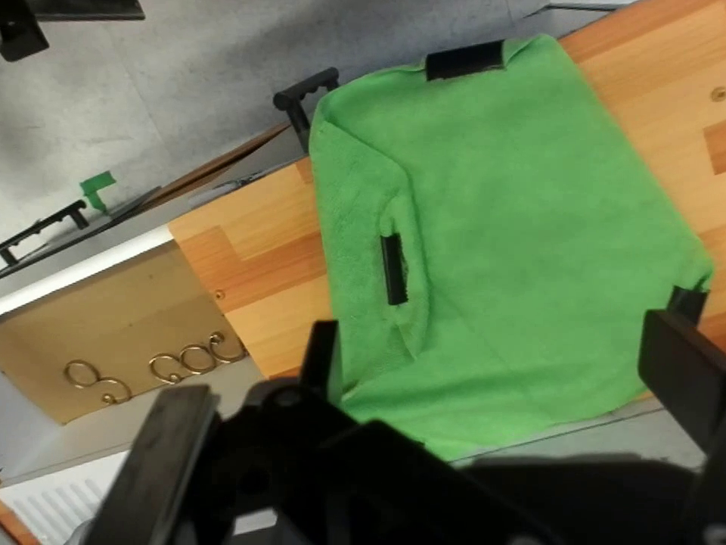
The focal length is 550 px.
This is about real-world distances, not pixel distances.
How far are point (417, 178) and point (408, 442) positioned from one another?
267 mm

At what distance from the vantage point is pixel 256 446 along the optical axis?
0.112 m

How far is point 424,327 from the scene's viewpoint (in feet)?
1.208

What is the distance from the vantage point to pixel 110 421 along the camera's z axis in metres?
0.592

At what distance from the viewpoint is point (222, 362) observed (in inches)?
23.07

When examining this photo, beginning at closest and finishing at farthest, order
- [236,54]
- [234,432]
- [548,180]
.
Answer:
[234,432] → [548,180] → [236,54]

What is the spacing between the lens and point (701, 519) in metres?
0.068

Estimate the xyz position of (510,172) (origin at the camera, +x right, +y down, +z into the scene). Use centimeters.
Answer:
(8.9, -6.0, 32.9)

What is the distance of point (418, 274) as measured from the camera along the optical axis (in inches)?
14.15

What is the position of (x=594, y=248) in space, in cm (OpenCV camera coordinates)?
(14.5, -1.5, 33.6)

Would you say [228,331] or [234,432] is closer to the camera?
[234,432]

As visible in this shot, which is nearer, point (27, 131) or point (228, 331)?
point (228, 331)

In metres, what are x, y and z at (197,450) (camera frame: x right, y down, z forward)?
(-0.029, 0.031, 0.099)

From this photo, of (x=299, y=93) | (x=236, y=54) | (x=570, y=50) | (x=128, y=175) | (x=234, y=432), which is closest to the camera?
(x=234, y=432)

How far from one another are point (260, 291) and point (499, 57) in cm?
22.5

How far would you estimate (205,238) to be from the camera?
400 millimetres

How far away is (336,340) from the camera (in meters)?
0.145

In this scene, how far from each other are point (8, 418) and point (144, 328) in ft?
0.595

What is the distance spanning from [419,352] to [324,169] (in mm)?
137

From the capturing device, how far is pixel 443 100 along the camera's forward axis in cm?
32.0

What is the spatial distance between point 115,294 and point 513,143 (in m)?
0.412

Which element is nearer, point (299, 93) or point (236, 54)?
point (299, 93)

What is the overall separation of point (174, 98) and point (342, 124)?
749 millimetres
